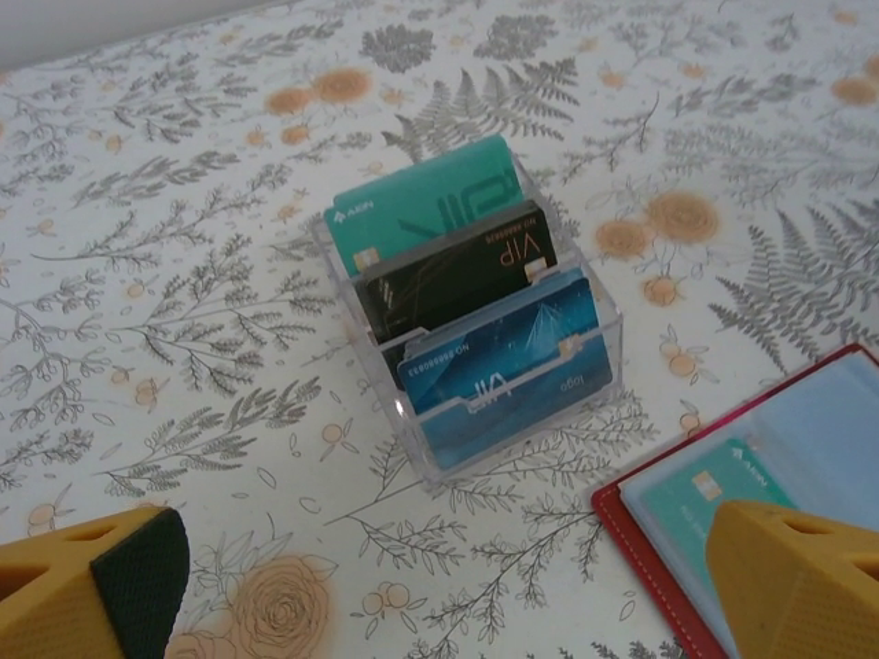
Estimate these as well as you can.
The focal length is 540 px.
Prompt: does the gripper's pointing line pass within 9 millimeters of the teal credit card at 416,205
Yes or no?
Response: no

Prompt: How far is it from the fingertips to the red card holder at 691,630? Measure in mm. Roughly is fine.
Response: 167 millimeters

Prompt: How far must I push the gripper forward so the fingertips line up with the teal credit card at 416,205? Measure in mm. Roughly is fine.
Response: 176 millimeters

